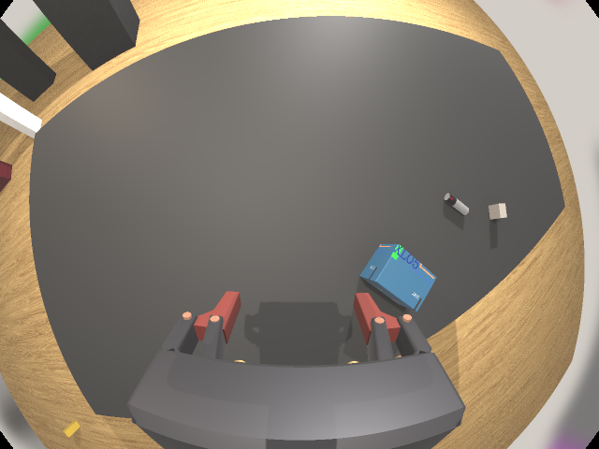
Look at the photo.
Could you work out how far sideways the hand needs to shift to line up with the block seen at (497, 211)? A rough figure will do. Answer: 0.36 metres right.
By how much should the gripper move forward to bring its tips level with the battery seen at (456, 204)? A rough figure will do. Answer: 0.18 metres.
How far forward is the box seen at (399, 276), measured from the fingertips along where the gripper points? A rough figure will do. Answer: 0.10 metres.
